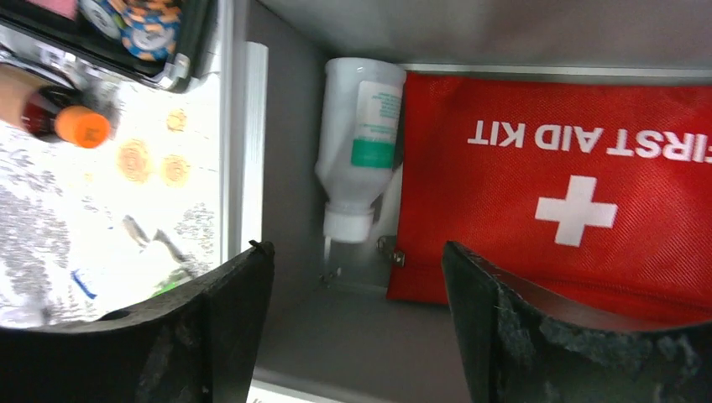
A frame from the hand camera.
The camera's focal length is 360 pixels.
sideways offset the orange-capped brown bottle near (43,109) vs gripper
Roughly is fine.
Left: 0.23m

how far forward along the gripper's axis is the white bottle near (364,81) relative to the finger tips
Roughly is fine.
~0.09m

would 0.07m of forward travel leave the gripper short of the orange-capped brown bottle near (43,109)
(yes/no)
Yes

